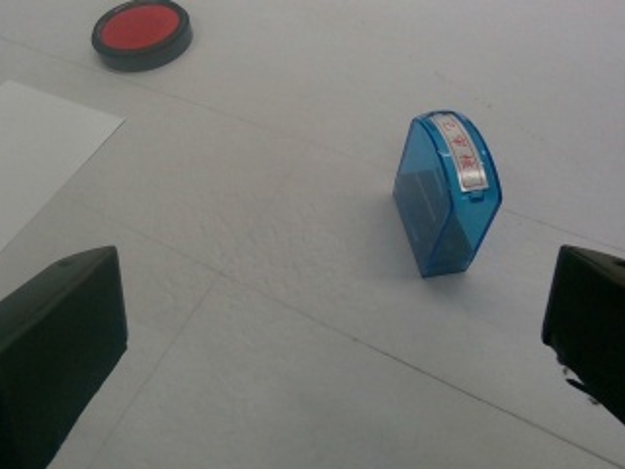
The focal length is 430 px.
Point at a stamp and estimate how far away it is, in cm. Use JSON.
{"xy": [446, 192], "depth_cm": 15.2}
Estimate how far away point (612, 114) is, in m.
0.23
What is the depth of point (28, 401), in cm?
6.1
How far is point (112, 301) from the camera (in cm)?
8.7
